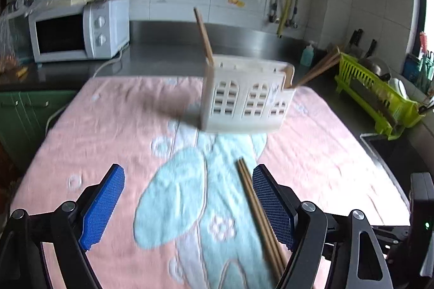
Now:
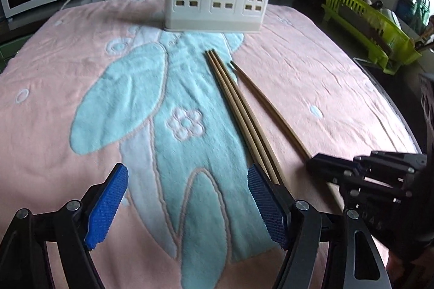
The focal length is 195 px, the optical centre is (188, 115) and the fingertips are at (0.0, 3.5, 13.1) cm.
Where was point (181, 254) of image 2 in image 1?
out of view
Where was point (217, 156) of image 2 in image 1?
[243, 251]
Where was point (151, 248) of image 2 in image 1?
out of view
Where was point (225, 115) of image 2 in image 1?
[250, 220]
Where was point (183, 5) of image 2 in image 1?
[219, 113]
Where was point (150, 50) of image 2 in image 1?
[191, 156]
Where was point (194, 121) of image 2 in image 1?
[228, 227]
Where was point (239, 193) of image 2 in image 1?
[256, 274]
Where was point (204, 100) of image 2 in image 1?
[235, 209]
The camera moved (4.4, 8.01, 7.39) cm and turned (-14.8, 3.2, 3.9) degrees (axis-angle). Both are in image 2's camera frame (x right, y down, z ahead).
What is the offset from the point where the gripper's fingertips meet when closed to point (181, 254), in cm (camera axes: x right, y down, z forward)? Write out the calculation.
Match in image 1: out of view, so can't triangulate
Estimated depth ≈ 11.6 cm
Right of the camera ≈ -0.6 cm
Down from the camera ≈ 10.3 cm
Offset = (right, down, depth) - fingertips = (-0.6, 10.3, 11.6) - (0.0, 3.5, 13.1) = (-0.6, 6.8, -1.5) cm
Is that point where the fingertips would close? no
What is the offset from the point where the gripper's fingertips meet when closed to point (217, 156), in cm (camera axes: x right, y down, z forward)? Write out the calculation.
Match in image 1: (243, 251)
Lens distortion: too large to triangulate
Estimated depth ≈ 17.1 cm
Right of the camera ≈ 2.6 cm
Down from the camera ≈ 3.8 cm
Offset = (right, down, depth) - fingertips = (2.6, 3.8, 17.1) - (0.0, 3.5, 13.1) = (2.6, 0.3, 4.0) cm
Is that point where the fingertips would close? no
